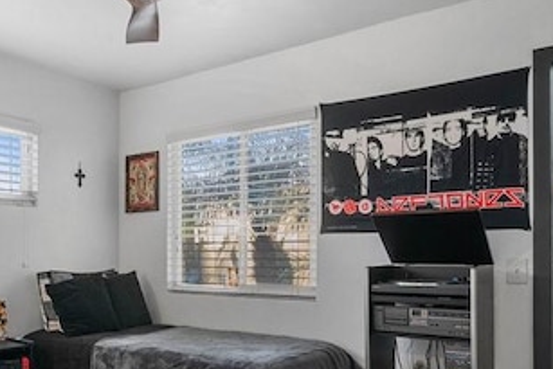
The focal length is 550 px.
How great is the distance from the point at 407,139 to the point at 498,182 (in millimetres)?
551

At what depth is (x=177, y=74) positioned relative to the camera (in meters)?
4.42

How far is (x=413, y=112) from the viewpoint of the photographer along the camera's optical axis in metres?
3.52

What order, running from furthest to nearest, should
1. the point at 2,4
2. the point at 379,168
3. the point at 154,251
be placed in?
1. the point at 154,251
2. the point at 379,168
3. the point at 2,4

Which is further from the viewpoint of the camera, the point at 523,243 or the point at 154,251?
the point at 154,251

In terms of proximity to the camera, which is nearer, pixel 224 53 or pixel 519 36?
pixel 519 36

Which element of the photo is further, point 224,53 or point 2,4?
point 224,53

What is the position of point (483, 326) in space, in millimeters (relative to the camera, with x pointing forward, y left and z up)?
(3004, -1023, -734)

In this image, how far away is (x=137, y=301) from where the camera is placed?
421cm

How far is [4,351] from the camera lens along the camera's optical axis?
3059mm

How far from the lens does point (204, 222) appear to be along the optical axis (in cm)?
432

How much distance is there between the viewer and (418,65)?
3568 mm

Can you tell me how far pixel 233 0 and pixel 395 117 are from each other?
47.2 inches

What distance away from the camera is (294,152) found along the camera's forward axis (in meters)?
3.98

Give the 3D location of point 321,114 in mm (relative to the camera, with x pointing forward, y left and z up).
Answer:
(3838, -269, 453)

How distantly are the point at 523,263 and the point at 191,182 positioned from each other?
2356mm

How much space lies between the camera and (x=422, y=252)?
3.28 metres

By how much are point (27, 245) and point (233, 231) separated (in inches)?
60.8

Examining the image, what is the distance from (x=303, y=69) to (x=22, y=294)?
8.38 ft

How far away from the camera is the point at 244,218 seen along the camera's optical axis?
4.14 metres

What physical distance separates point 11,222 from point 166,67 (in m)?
1.65

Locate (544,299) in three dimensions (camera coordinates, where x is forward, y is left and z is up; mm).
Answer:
(3064, -1321, -598)

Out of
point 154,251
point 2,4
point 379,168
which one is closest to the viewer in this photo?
point 2,4
